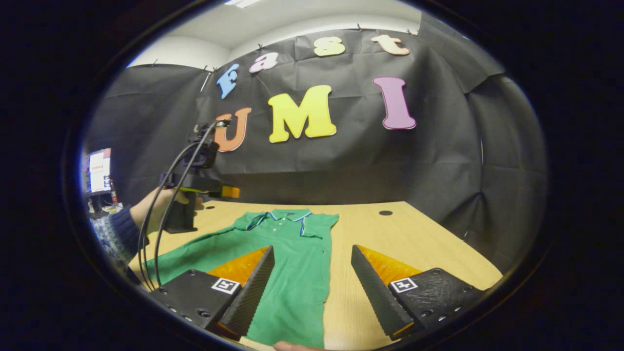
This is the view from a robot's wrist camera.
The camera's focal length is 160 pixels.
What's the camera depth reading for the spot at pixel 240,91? 814 mm
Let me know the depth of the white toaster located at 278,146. not in the image
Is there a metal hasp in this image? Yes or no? no
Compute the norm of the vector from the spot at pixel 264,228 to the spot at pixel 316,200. 337 mm
